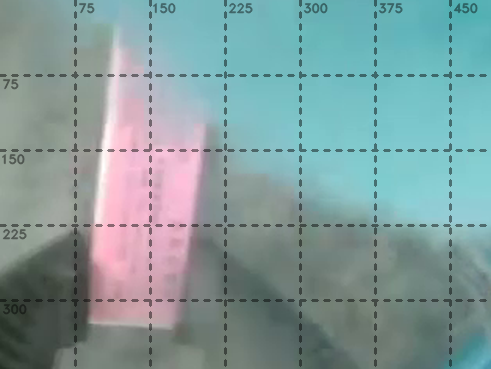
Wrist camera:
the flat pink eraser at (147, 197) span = 4 cm
